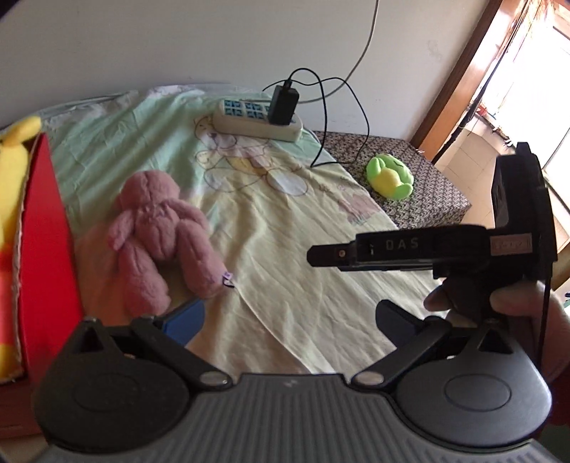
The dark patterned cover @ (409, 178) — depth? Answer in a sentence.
From the viewpoint of this photo, the dark patterned cover @ (409, 178) is 28.7 inches away.

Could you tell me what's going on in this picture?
A black gripper faces a table with a pale green cloth, where a pink stuffed toy lies near a red box of yellow things, with a power strip at the back and a hand holding a black device on the right.

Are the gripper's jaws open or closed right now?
The gripper is open.

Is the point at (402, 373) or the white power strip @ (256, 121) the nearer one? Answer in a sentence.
Weighing the point at (402, 373) against the white power strip @ (256, 121) for camera distance, the nearer is the point at (402, 373).

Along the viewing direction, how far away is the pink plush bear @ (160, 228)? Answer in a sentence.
The depth of the pink plush bear @ (160, 228) is 8.5 inches.

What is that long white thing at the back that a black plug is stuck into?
It's a power strip.

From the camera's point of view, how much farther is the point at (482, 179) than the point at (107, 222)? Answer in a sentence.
Taking the point at (107, 222) as the reference, the point at (482, 179) is farther away by 67.0 inches.

